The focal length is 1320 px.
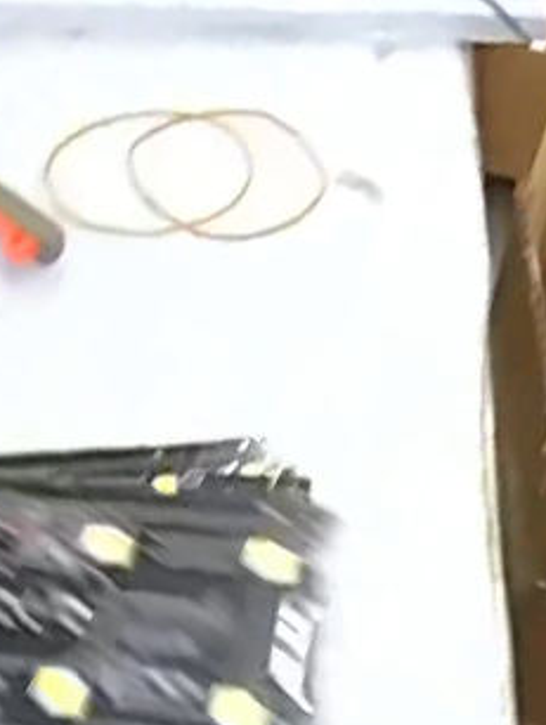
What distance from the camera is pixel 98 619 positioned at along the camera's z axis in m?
0.184

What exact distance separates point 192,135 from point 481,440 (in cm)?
15.0

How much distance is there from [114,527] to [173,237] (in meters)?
0.239

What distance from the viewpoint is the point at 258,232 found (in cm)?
42.8

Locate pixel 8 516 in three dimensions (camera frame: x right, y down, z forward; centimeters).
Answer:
(-4.0, 2.3, 19.9)

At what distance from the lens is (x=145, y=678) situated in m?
0.177

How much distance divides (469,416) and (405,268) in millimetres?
59

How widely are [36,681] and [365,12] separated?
360 millimetres

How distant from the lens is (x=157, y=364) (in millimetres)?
407

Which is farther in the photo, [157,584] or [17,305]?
[17,305]

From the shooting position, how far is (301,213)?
0.433m

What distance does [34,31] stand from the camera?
1.583 ft

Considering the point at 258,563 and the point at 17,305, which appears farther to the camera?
the point at 17,305

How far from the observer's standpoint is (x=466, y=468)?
1.228ft

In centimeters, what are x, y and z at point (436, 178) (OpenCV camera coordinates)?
(5.3, -6.1, 43.5)

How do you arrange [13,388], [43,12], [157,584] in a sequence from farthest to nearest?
[43,12]
[13,388]
[157,584]

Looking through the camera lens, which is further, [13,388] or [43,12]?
[43,12]

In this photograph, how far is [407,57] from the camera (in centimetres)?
47.7

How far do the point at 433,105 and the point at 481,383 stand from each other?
0.379ft

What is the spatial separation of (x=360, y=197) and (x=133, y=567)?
0.862ft

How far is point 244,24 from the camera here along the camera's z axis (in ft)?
1.600

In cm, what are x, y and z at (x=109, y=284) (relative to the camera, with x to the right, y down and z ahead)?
(-5.2, -2.5, 41.8)

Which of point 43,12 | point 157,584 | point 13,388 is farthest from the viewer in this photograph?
point 43,12
